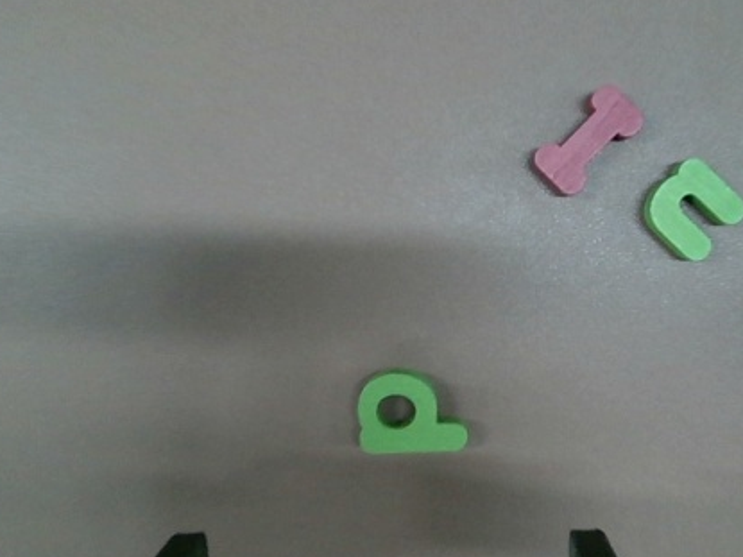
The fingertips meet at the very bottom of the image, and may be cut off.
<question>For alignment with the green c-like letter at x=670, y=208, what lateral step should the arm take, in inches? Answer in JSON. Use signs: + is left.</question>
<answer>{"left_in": -3.1}</answer>
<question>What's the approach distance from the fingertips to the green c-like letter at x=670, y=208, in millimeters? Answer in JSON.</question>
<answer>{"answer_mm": 46}</answer>
